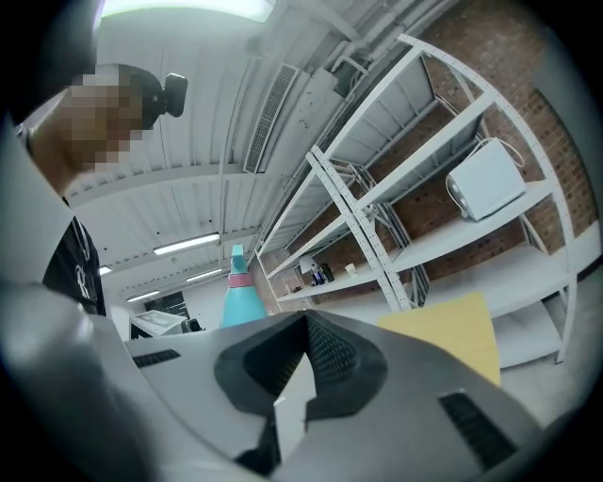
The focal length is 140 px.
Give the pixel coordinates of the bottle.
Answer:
[240, 300]

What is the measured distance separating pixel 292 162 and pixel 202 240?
1.935 metres

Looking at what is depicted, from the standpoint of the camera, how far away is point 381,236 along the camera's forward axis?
1389 millimetres

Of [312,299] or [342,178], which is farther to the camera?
[312,299]

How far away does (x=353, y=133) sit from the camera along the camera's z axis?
2.577 feet

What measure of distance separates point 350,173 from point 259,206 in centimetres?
212.2

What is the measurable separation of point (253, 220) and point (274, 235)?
168.5 centimetres

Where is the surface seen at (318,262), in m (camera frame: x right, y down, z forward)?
(0.225, 0.334, 2.240)

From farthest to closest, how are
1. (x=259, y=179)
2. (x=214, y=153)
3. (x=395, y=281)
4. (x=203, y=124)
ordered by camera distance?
(x=259, y=179), (x=214, y=153), (x=203, y=124), (x=395, y=281)

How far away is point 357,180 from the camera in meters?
1.342

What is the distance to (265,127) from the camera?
1184 millimetres

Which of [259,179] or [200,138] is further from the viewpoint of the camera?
[259,179]

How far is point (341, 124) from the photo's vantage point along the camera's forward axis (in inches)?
53.18

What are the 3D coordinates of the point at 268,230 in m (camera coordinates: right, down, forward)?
(-0.824, -0.250, 3.121)

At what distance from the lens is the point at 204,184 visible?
1.697 meters

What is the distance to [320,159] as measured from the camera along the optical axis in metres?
0.939

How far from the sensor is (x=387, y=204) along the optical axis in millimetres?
1183

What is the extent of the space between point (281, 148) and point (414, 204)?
4.966 feet
